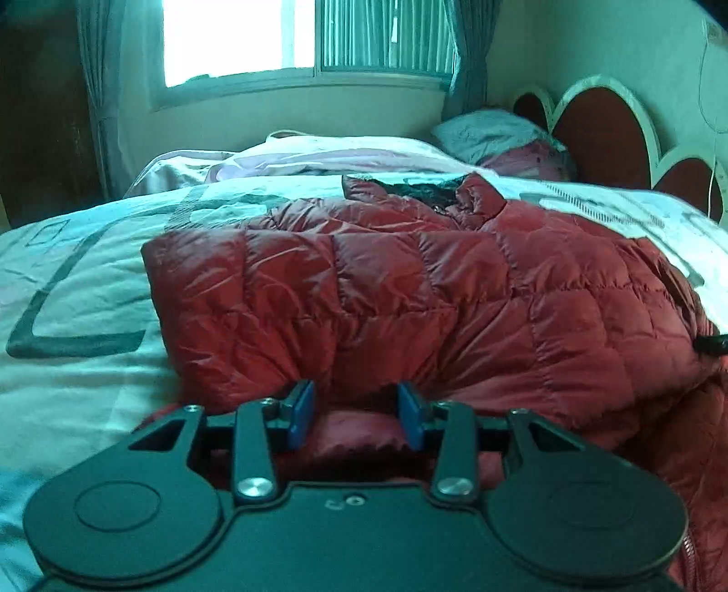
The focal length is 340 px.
distance from camera to the surface at (639, 380), in cm? Tell me briefly.
Answer: Looking through the camera, the surface at (639, 380) is about 12.0 cm away.
distance from camera to the surface at (187, 142), in cm? Tell me briefly.
Answer: Looking through the camera, the surface at (187, 142) is about 130.5 cm away.
distance from camera to the surface at (208, 287), in cm? Tell me briefly.
Answer: Looking through the camera, the surface at (208, 287) is about 13.8 cm away.
distance from camera to the surface at (448, 337), in cm? Tell me briefly.
Answer: Looking through the camera, the surface at (448, 337) is about 15.3 cm away.
distance from camera to the surface at (636, 179), in cm? Tell me briefly.
Answer: Looking through the camera, the surface at (636, 179) is about 92.9 cm away.
distance from camera to the surface at (190, 204), in cm? Tell me briefly.
Answer: Looking through the camera, the surface at (190, 204) is about 35.0 cm away.
How far back from the lens is the surface at (399, 243), in cm? Tell me briefly.
Answer: The surface at (399, 243) is at a depth of 17.9 cm.
